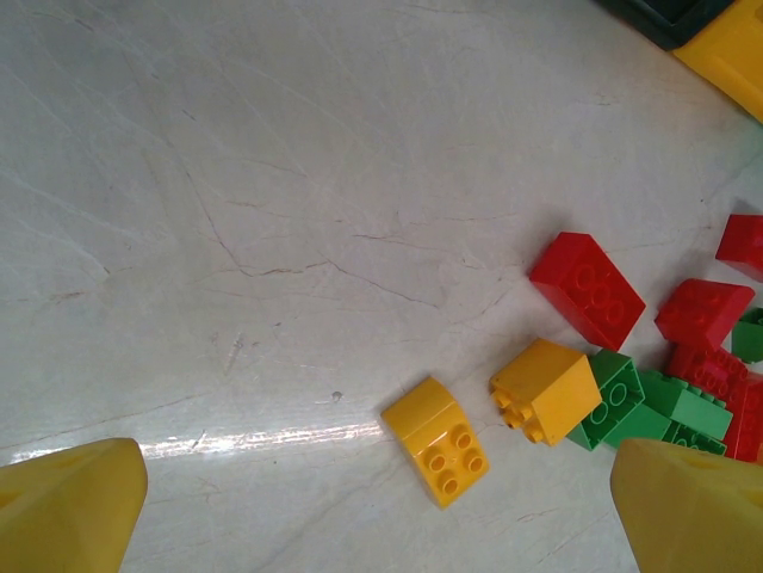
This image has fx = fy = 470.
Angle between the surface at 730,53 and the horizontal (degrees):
49°
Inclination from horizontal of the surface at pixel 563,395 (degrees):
1°
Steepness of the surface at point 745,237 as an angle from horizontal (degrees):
87°
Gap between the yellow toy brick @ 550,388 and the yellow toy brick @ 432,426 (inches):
0.9 in
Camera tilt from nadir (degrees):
28°
